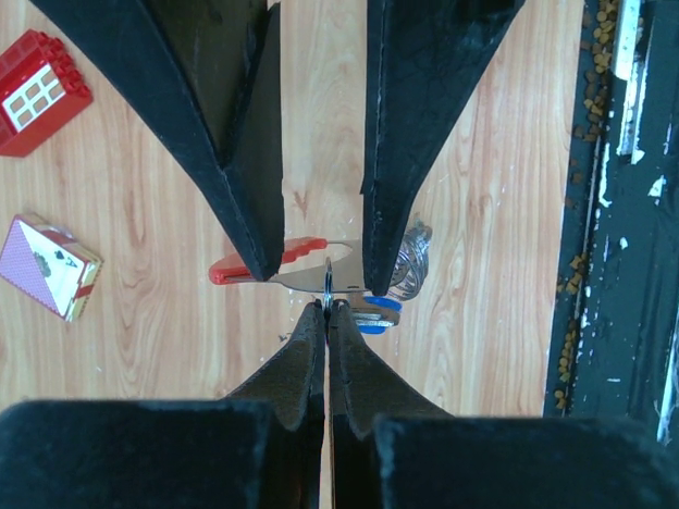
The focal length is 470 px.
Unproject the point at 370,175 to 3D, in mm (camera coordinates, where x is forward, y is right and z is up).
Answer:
(89, 6, 15)

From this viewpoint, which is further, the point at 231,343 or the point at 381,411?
the point at 231,343

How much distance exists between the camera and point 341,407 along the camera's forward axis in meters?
0.073

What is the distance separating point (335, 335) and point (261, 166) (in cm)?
4.3

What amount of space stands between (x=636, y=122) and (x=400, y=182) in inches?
12.80

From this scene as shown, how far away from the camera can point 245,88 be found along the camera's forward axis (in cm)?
9.5

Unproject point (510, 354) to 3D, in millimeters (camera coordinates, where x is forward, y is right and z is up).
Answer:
(373, 135, -79)

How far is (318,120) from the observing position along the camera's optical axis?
14.98 inches

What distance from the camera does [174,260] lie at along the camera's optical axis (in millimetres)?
425

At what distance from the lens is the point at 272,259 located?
120 mm

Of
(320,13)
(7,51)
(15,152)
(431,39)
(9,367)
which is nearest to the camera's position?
(431,39)

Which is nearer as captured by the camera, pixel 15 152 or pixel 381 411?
pixel 381 411

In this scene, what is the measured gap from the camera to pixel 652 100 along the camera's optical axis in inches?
13.00

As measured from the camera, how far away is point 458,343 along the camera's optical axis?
1.248ft

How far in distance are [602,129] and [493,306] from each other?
0.500 ft

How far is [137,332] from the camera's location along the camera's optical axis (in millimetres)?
444

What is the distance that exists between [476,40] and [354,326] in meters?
0.074

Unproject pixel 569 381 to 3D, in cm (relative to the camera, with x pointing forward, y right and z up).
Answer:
(37.4, 18.3, -10.1)

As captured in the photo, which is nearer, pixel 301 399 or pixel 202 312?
pixel 301 399

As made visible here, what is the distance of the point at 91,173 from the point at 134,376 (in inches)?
7.78

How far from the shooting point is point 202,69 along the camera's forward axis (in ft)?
0.244

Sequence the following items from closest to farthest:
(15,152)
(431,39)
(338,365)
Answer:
(431,39) < (338,365) < (15,152)

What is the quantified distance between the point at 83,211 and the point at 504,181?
376 millimetres
